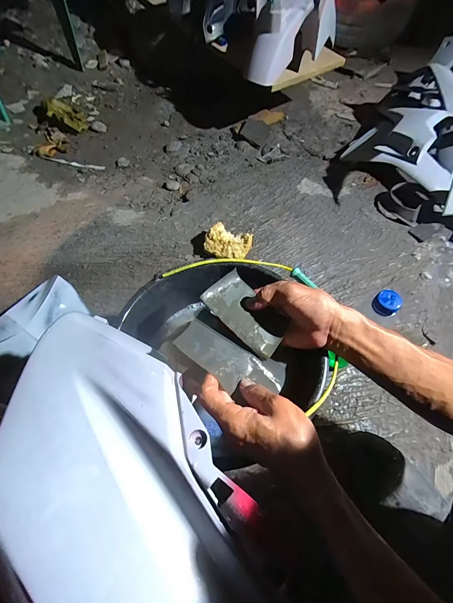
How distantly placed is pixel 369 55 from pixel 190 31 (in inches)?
38.27

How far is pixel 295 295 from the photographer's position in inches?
13.30

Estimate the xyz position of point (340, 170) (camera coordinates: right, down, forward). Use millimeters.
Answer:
(354, -406, 884)

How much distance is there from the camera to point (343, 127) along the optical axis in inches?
41.88

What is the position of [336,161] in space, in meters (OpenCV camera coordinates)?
(0.346, -0.443, 0.900)

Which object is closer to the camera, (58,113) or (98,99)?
(58,113)

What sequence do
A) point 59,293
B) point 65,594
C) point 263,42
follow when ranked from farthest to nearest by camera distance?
point 263,42
point 59,293
point 65,594

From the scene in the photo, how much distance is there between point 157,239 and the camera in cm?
73.5

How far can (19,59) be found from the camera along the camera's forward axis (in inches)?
49.79

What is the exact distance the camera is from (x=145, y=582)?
227 mm

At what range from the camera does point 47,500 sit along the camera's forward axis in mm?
246

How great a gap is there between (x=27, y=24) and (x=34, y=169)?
4.186 ft

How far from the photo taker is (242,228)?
760 millimetres

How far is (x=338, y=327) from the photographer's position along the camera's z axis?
339 mm

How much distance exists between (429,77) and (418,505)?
1.159 metres

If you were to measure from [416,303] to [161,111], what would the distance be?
44.80 inches

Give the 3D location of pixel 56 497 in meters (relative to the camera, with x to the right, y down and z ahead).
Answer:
(-0.148, 0.170, 0.248)

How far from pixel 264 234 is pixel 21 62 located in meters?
1.436

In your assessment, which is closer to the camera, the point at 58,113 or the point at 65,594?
the point at 65,594

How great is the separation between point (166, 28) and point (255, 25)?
42.6 centimetres

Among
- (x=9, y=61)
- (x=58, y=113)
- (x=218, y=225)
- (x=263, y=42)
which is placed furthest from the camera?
(x=9, y=61)

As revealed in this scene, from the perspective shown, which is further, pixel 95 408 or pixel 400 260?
pixel 400 260

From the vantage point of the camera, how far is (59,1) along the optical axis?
1.053 meters
